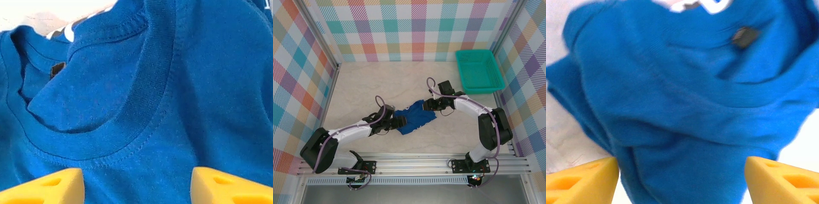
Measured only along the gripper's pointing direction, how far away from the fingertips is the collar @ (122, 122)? Roughly 0.038 metres.
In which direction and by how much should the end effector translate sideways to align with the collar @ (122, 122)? It comes to 0.006 metres to the left.
